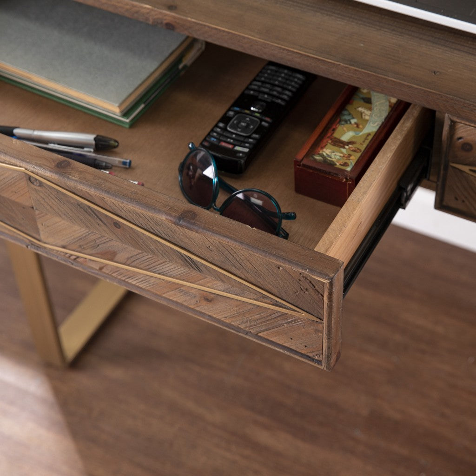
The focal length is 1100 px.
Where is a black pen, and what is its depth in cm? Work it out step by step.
Location: (83, 154)
Endpoints: (21, 140), (131, 163)
Apparent span = sqrt((131 - 21)^2 + (163 - 140)^2) = 112 px
Real span: about 12.3 cm
Depth = focal length * real span / apparent span = 1100 * 12.3 / 112 = 120.8 cm
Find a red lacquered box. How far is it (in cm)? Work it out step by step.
Location: (345, 143)
Endpoints: (306, 195), (383, 95)
Apparent span = sqrt((383 - 306)^2 + (195 - 95)^2) = 126 px
Real span: about 13.4 cm
Depth = focal length * real span / apparent span = 1100 * 13.4 / 126 = 117.0 cm
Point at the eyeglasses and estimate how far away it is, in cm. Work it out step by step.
Location: (238, 200)
Endpoints: (179, 165), (288, 234)
Apparent span = sqrt((288 - 179)^2 + (234 - 165)^2) = 129 px
Real span: about 13.5 cm
Depth = focal length * real span / apparent span = 1100 * 13.5 / 129 = 115.1 cm
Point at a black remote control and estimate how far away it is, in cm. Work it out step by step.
Location: (254, 116)
Endpoints: (215, 161), (294, 68)
Apparent span = sqrt((294 - 215)^2 + (161 - 68)^2) = 122 px
Real span: about 13.7 cm
Depth = focal length * real span / apparent span = 1100 * 13.7 / 122 = 123.5 cm
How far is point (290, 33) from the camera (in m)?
1.149
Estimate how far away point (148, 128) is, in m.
1.275
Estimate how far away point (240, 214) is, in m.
1.154
